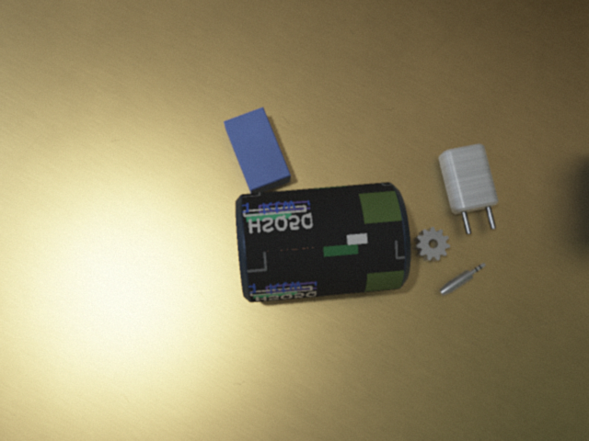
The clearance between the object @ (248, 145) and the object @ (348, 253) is 0.8 centimeters.
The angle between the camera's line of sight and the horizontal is 81°.
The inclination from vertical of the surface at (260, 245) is 84°.
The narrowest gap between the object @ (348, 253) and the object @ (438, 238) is 1.7 centimeters.
